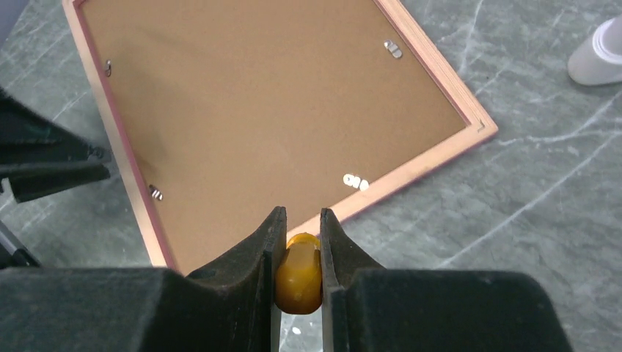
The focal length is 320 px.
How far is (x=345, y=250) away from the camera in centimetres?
9.2

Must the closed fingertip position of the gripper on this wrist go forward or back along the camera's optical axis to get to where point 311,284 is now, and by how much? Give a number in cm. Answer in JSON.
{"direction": "back", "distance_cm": 5.4}

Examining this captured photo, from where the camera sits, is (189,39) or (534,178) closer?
(534,178)

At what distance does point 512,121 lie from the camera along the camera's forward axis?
0.268 metres

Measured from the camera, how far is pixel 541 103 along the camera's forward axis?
26.4 centimetres

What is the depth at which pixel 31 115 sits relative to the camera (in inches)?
10.20

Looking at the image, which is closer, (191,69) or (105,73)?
(191,69)

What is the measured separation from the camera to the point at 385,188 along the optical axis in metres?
0.272

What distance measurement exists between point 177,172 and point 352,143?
189mm

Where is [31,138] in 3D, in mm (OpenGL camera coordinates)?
(-234, 29, -258)

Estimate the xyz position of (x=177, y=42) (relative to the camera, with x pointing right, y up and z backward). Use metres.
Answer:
(-0.165, 0.157, -0.374)

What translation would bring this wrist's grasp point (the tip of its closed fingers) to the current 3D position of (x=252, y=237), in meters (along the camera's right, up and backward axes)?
(-0.015, -0.002, 0.046)

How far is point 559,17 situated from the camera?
27.2 centimetres

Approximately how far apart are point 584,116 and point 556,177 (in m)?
0.055

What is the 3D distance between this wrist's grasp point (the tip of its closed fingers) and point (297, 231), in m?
0.145

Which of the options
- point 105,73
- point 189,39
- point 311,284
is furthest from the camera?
point 105,73

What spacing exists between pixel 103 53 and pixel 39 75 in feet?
0.372

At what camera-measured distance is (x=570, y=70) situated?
0.251 m

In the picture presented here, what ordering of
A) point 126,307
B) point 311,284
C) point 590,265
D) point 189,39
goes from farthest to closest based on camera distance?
point 189,39
point 590,265
point 311,284
point 126,307

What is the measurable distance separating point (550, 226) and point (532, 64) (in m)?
0.138

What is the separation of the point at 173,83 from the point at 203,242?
185mm

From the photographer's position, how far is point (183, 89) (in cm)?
35.7

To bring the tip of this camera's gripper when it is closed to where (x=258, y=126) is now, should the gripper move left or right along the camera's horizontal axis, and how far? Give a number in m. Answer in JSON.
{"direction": "left", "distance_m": 0.053}

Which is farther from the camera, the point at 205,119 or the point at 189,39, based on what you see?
the point at 189,39

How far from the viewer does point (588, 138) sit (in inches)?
9.89

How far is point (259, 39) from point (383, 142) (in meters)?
0.177

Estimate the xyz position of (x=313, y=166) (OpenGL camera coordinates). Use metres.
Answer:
(-0.003, 0.007, -0.298)
